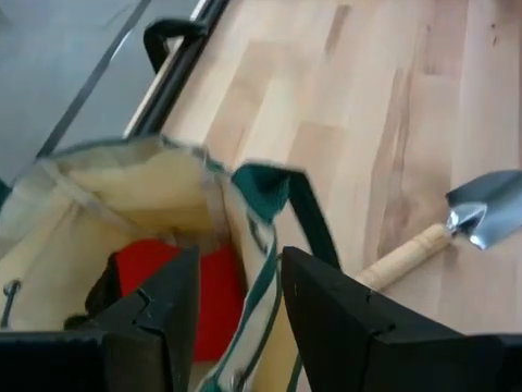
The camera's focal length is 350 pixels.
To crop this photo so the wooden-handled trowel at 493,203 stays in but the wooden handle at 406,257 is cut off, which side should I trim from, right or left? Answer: left
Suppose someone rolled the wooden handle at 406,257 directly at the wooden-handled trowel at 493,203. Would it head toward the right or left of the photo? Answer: right
